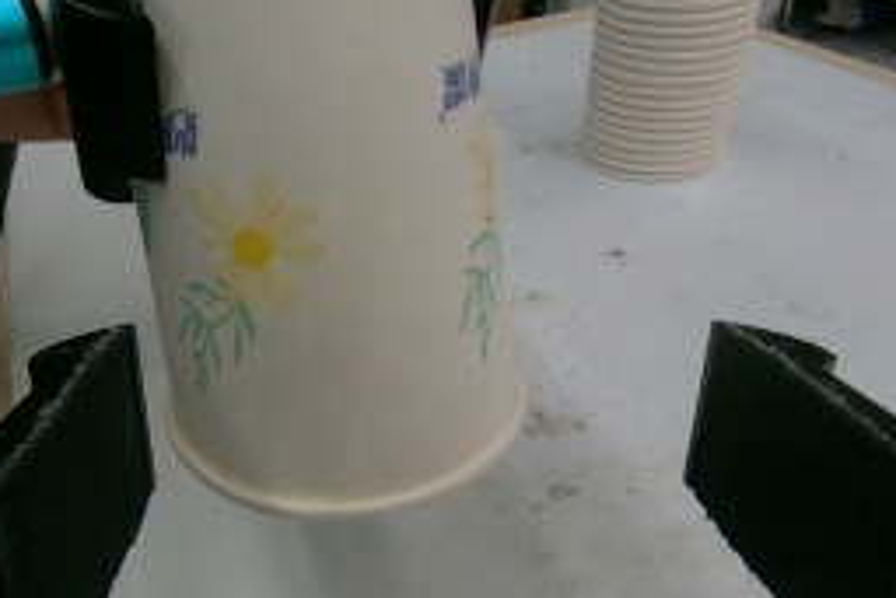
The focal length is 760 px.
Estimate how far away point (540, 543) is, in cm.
22.1
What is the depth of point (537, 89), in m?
0.484
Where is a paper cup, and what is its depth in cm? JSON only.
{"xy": [327, 250], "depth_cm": 10.9}
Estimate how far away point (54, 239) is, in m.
0.389
